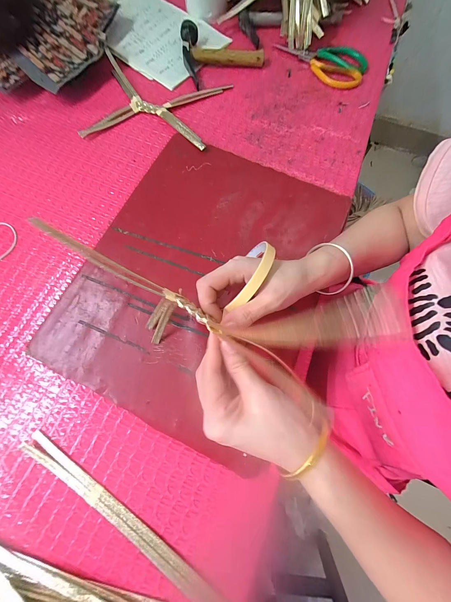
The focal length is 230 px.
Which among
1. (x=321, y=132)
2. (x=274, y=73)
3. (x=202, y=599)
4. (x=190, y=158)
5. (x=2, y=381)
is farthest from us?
(x=274, y=73)

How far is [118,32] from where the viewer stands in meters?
0.527

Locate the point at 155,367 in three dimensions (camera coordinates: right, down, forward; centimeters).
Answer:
(-8.5, 8.0, 28.4)

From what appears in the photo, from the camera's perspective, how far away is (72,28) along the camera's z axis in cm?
43.2

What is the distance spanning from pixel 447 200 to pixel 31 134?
0.616m

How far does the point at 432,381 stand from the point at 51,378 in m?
0.396

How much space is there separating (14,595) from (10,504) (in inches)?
3.00

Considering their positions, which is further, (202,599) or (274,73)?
(274,73)

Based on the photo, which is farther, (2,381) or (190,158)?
(190,158)

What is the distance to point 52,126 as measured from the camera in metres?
0.419

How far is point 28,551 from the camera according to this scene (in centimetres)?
24.4

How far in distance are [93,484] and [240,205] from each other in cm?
40.2

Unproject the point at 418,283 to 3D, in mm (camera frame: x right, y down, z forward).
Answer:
(170, -15, 206)

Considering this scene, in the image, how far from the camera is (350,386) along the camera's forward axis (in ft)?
0.954

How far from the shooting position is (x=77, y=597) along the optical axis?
23.2 centimetres

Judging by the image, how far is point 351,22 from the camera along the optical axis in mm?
476

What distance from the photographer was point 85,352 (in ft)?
0.938

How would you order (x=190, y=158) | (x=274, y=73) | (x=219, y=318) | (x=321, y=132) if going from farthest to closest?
(x=274, y=73) → (x=321, y=132) → (x=190, y=158) → (x=219, y=318)

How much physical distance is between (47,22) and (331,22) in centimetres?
54.1

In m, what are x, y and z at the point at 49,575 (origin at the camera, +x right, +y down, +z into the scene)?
(-0.178, 0.277, 0.238)

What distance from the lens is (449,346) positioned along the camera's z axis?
180 mm

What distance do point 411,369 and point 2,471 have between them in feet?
1.430

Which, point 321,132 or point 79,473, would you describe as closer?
point 79,473
